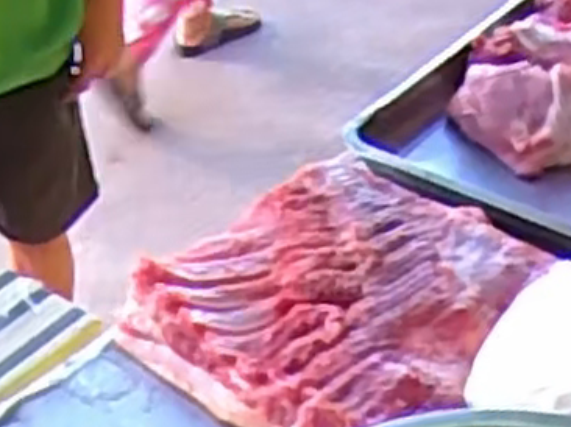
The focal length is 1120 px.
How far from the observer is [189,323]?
0.882 metres

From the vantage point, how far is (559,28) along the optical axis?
4.186ft

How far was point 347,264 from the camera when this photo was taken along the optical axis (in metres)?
0.930

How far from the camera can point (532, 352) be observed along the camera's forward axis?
784 millimetres

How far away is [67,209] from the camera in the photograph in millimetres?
1612

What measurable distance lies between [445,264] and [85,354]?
0.310 meters

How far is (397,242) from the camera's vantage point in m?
0.955

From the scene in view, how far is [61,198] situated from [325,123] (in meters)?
1.418

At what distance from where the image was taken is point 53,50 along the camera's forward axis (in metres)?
1.363

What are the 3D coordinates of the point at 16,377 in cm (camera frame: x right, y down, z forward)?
(-21.8, 13.4, 90.3)

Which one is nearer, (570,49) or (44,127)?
(570,49)

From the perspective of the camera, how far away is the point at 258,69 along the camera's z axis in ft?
9.369

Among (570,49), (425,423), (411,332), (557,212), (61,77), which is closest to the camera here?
(425,423)

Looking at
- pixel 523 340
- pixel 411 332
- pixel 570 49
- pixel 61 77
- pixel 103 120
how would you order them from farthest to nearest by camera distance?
pixel 103 120, pixel 61 77, pixel 570 49, pixel 411 332, pixel 523 340

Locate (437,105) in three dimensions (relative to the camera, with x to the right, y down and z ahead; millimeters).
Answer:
(161, -115, 1193)

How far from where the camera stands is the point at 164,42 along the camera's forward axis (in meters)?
2.480

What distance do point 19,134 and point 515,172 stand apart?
680mm

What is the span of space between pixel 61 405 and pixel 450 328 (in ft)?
1.023

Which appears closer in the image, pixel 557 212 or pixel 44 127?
pixel 557 212

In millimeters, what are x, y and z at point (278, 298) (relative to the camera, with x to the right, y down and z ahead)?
(-6, 69, 904)

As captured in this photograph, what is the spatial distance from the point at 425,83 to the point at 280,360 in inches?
18.36

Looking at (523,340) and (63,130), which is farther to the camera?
(63,130)

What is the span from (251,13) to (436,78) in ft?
5.799
